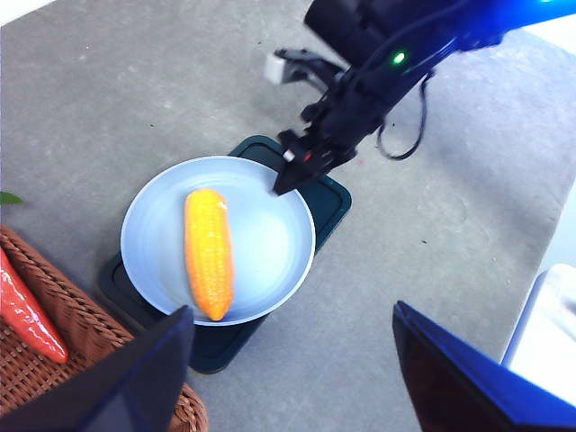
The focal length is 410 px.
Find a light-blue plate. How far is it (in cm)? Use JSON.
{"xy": [274, 234], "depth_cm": 47.2}
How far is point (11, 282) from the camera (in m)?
0.355
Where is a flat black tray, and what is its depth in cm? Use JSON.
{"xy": [328, 193], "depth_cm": 51.6}
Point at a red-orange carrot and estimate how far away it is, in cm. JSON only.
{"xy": [22, 310], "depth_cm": 35.5}
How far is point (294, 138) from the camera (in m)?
0.424
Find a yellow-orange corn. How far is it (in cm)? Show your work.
Pixel: (209, 253)
Edge pixels: (201, 189), (216, 321)
Size in the image = √((216 - 201)² + (321 - 189)²) = 133 px
Physical size ≈ 14.5 cm
Depth = focal length × physical size / size in the image = 410 × 14.5 / 133 = 44.7 cm
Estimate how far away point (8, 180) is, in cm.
47.2
